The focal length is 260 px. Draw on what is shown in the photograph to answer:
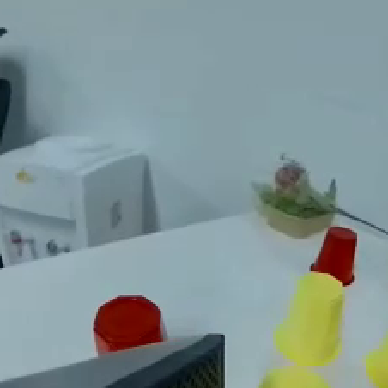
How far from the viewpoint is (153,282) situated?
364mm

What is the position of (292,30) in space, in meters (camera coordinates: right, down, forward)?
(0.224, -0.450, 0.609)

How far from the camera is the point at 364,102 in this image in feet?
1.940

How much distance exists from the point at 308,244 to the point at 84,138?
2.155 ft

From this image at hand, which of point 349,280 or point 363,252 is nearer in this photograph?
point 349,280

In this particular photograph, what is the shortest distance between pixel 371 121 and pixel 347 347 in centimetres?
63.2

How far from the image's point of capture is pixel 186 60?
0.720m

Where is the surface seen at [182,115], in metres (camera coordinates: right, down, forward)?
(-0.038, -0.217, 0.760)

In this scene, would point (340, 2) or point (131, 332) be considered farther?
point (340, 2)

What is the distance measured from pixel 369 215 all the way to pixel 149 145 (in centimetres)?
70.1

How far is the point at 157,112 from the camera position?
780 millimetres

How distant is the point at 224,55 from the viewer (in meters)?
0.685

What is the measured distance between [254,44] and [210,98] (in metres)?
0.192

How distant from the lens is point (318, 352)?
20.7 centimetres

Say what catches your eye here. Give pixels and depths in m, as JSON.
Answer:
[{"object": "potted plant", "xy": [296, 194], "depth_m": 0.499}]

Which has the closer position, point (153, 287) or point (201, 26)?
point (153, 287)

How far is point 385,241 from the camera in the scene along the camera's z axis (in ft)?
1.534

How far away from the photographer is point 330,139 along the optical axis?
65.0cm
